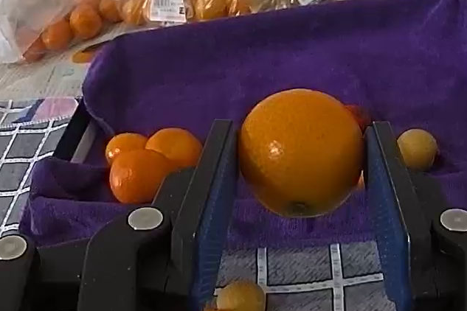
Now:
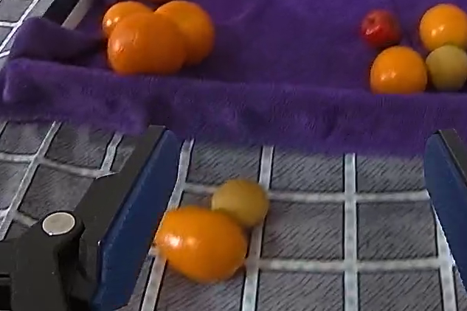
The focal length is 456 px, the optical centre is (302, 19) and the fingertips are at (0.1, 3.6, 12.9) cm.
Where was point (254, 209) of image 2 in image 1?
[251, 306]
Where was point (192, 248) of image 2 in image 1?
out of view
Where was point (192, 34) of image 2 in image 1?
[181, 159]
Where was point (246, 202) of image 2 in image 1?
[244, 300]
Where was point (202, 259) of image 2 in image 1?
out of view
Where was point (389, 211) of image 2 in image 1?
[373, 291]
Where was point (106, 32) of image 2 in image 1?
[109, 164]
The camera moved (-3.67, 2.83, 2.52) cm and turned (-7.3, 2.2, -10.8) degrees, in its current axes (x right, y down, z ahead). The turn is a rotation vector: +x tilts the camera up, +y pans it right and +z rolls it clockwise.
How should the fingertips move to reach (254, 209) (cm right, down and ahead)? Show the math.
Match in image 1: (251, 306)
Lens distortion: too large to triangulate
Estimated depth ~ 18.7 cm
Right of the camera ~ -2.1 cm
Down from the camera ~ 8.4 cm
From the fingertips = (right, down, depth) - fingertips = (-2.1, 8.4, 18.7) - (0.1, 3.6, 12.9) = (-2.2, 4.8, 5.8) cm
Between the fingers? no
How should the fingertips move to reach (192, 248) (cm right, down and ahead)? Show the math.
Match in image 1: out of view, so can't triangulate
Estimated depth ~ 16.1 cm
Right of the camera ~ -4.3 cm
Down from the camera ~ 9.1 cm
From the fingertips = (right, down, depth) - fingertips = (-4.3, 9.1, 16.1) - (0.1, 3.6, 12.9) = (-4.4, 5.5, 3.2) cm
Between the fingers? no
